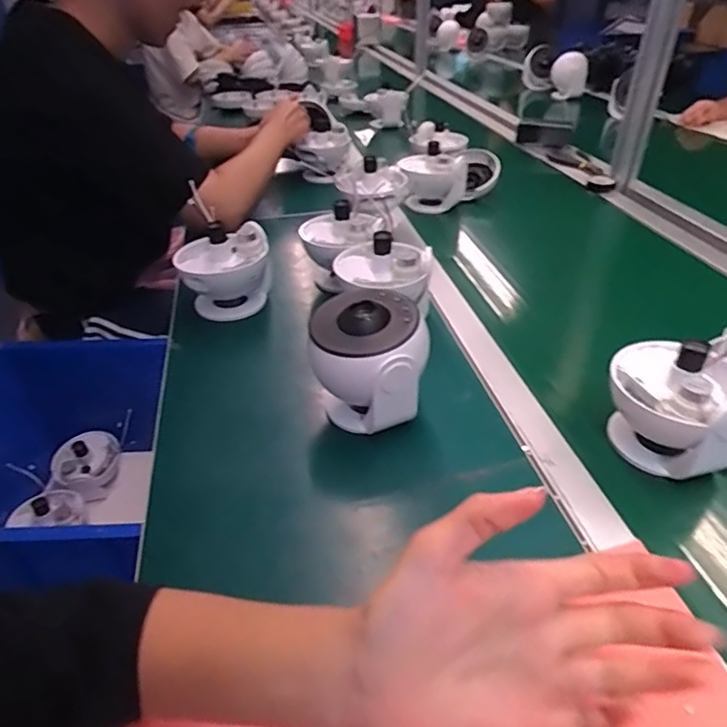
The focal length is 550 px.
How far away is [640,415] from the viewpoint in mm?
491

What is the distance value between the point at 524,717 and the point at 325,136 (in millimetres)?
1077

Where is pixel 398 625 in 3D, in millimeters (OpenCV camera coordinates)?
(14, 104, 220)

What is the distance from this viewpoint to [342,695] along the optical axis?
0.730 feet

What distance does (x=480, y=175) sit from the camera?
1.07 metres

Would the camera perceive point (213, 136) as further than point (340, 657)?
Yes

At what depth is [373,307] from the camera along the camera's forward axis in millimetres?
516

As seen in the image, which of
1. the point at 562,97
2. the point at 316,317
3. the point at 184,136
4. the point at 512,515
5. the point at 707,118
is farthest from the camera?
the point at 562,97

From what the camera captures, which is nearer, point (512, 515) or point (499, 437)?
point (512, 515)

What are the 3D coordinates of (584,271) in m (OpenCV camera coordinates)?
(0.534, -0.221, 1.313)

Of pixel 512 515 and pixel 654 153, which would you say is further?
pixel 654 153

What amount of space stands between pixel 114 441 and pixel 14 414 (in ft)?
0.57

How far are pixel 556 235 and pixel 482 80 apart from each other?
163.1cm

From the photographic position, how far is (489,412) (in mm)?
586

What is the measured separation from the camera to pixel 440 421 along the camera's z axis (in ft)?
1.96

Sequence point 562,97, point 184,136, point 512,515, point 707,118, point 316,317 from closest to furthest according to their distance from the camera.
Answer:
point 512,515
point 316,317
point 184,136
point 707,118
point 562,97

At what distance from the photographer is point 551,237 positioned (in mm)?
1293

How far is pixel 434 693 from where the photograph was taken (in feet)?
0.72

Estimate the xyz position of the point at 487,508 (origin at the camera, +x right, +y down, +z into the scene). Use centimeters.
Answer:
(5.1, 5.9, 22.3)

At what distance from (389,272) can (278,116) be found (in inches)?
22.61

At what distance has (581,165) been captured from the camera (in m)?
1.18

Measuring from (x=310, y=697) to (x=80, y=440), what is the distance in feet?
3.08

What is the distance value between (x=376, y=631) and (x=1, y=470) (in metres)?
0.99
